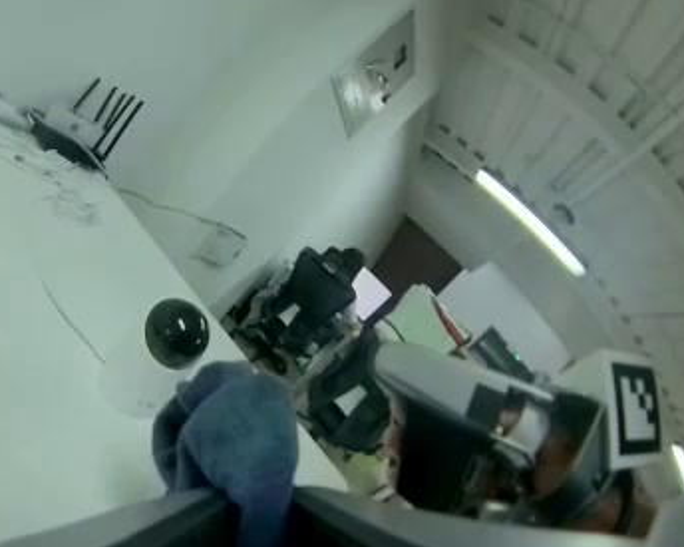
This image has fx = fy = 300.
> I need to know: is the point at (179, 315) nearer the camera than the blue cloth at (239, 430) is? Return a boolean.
False
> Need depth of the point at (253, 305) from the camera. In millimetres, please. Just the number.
2177
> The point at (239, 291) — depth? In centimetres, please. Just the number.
196.0
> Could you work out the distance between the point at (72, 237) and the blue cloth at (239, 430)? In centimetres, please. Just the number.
44.9
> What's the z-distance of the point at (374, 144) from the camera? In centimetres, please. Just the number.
198.5
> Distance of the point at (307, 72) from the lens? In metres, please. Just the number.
1.195
